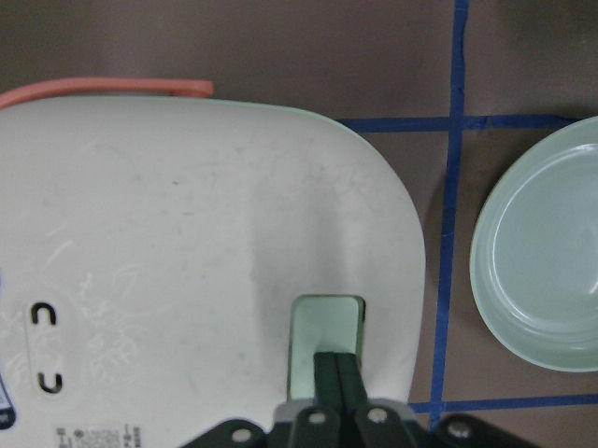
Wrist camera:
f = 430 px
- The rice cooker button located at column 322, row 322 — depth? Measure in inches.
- 5.8 in.
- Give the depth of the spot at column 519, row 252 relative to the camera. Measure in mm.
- 327 mm.
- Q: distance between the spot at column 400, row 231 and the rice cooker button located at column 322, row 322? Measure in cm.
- 4.1 cm.
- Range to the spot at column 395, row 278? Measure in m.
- 0.151 m.
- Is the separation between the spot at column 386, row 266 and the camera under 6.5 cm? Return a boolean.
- False
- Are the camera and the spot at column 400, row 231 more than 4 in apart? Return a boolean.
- True
